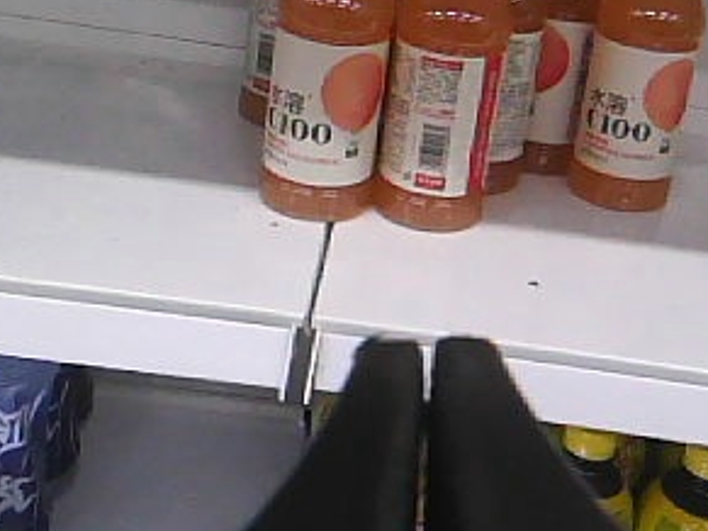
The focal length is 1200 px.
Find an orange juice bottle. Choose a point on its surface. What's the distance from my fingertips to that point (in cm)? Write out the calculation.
Where the fingertips would meet: pixel (426, 426), depth ≈ 12.0 cm
Orange juice bottle: pixel (456, 23), depth ≈ 63.8 cm
Ahead = object depth − fingertip depth = 63.8 − 12.0 = 51.8 cm
Right of the fingertips ≈ 1.6 cm
Down from the fingertips ≈ -8.4 cm
Total distance = √(ahead² + right² + down²) = √(51.8² + 1.6² + (-8.4)²) = 52.5 cm
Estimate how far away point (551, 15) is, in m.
0.740
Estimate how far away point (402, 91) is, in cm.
65.3
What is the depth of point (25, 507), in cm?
79.3
